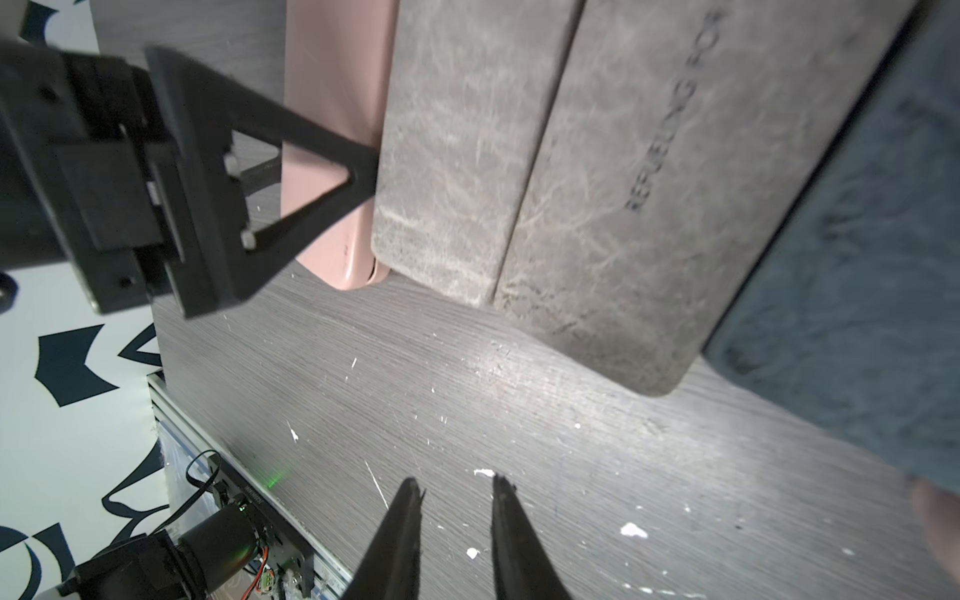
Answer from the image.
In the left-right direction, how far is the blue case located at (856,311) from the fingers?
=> 8.9 centimetres right
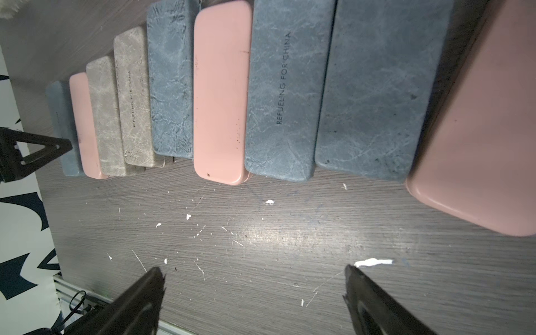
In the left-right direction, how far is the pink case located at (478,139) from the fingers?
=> 13.0 centimetres right
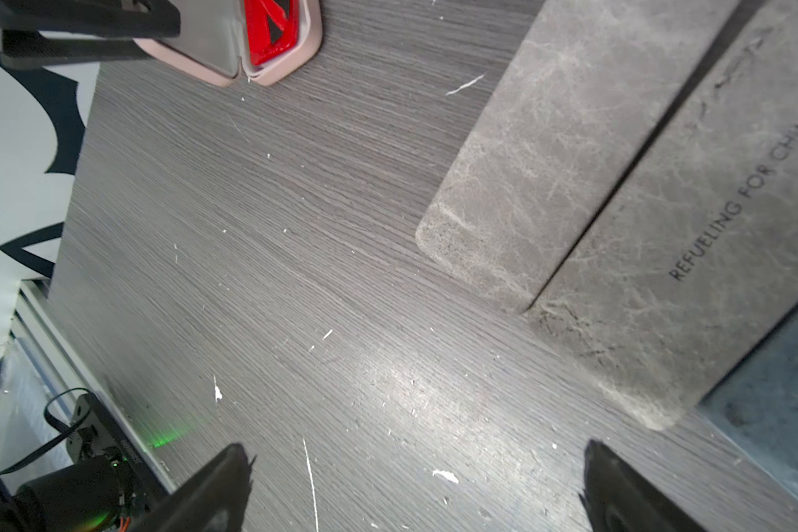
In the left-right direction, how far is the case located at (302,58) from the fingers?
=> 9.0 centimetres left
